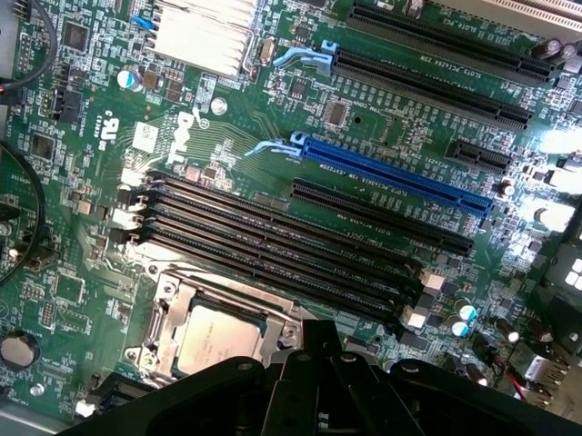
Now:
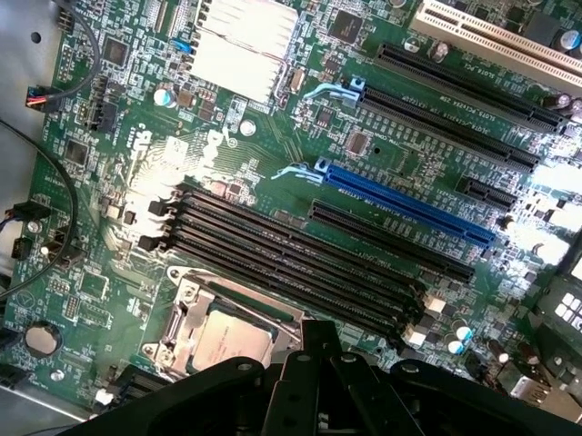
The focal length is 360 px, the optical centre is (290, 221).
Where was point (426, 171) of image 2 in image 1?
[411, 138]
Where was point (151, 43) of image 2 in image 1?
[112, 24]
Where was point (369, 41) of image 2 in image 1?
[340, 3]
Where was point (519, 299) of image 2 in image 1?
[525, 271]
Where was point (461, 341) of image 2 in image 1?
[465, 321]
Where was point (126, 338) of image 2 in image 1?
[107, 343]
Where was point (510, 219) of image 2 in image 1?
[507, 183]
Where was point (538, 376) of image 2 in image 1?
[554, 355]
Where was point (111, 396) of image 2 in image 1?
[92, 407]
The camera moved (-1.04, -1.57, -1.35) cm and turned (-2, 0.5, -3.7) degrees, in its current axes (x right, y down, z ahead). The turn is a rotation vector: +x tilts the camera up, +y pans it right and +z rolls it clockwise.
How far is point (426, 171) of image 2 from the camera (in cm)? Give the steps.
Same point in image 1: (411, 138)
Lens distortion: small
Without the rotation = (411, 138) rotated by (2, -0.5, 3.7) degrees = (414, 133)
Shift in y = 133 - 171 = -38 px
Pixels from centre = 133 - 221 = -88 px
Depth = (focal length * move down - pixels from centre * move ahead) / shift = (360 * (-1.57) - (-88) * (-1.35)) / (-38) = (-565.2 - 118.8) / (-38) = -684 / (-38) = 18.0 cm
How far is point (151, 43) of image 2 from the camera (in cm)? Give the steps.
Same point in image 1: (112, 24)
Lens distortion: small
Without the rotation = (112, 24) rotated by (2, -0.5, 3.7) degrees = (118, -5)
Shift in y = -5 - 43 = -48 px
Pixels from centre = -5 - 221 = -226 px
Depth = (focal length * move down - pixels from centre * move ahead) / shift = (360 * (-1.57) - (-226) * (-1.35)) / (-48) = (-565.2 - 305.1) / (-48) = -870.3 / (-48) = 18.1 cm
